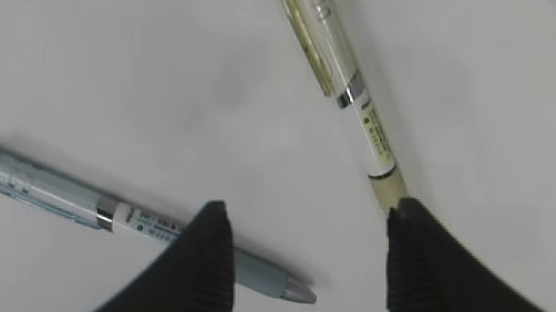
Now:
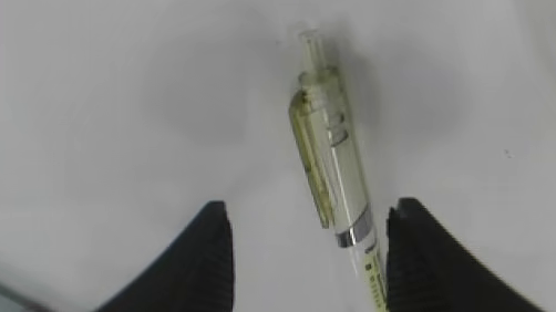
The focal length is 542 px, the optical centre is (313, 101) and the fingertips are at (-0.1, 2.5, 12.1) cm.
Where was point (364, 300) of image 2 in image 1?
[367, 150]
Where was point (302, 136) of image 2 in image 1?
[297, 21]
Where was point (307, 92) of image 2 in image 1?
out of view
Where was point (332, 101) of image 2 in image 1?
out of view
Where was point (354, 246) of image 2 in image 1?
[352, 103]
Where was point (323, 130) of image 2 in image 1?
[311, 8]
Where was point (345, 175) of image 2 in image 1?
[334, 44]
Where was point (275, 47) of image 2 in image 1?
out of view
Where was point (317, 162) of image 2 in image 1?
[313, 43]
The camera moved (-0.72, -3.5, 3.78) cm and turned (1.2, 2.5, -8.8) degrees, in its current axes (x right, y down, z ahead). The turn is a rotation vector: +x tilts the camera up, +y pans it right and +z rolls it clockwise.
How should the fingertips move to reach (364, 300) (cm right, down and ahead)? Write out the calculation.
Same point in image 1: (367, 150)
Lens distortion: small
Without the rotation = (367, 150) rotated by (-1.2, -2.5, 8.8) degrees = (334, 167)
Parallax in y = 167 - 300 = -133 px
Pixels from centre = 167 - 101 = 66 px
Depth = (focal length * move down - pixels from centre * move ahead) / parallax = (542 * (-3.5) - 66 * 3.78) / (-133) = (-1897 - 249.48) / (-133) = -2146.48 / (-133) = 16.1 cm
Right of the camera = (x - centre x) * depth / focal length = (364 - 313) * 16.1 / 542 = 1.5 cm
Down from the camera = (y - centre y) * depth / focal length = (300 - 101) * 16.1 / 542 = 5.9 cm
From the fingertips = (right, down, depth) - fingertips = (1.5, 5.9, 16.1) - (-0.1, 2.5, 12.1) = (1.6, 3.4, 4.0) cm
Between the fingers? no
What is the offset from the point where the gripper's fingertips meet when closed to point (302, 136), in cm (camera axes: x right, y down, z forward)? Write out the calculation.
Same point in image 1: (297, 21)
Lens distortion: small
Without the rotation = (297, 21) rotated by (-1.2, -2.5, 8.8) degrees = (285, 29)
Parallax in y = 29 - 136 = -107 px
Pixels from centre = 29 - 101 = -72 px
Depth = (focal length * move down - pixels from centre * move ahead) / parallax = (542 * (-3.5) - (-72) * 3.78) / (-107) = (-1897 - (-272.16)) / (-107) = -1624.84 / (-107) = 15.2 cm
Right of the camera = (x - centre x) * depth / focal length = (302 - 313) * 15.2 / 542 = -0.3 cm
Down from the camera = (y - centre y) * depth / focal length = (136 - 101) * 15.2 / 542 = 1.0 cm
From the fingertips = (right, down, depth) - fingertips = (-0.3, 1.0, 15.2) - (-0.1, 2.5, 12.1) = (-0.2, -1.5, 3.1) cm
Between the fingers? no
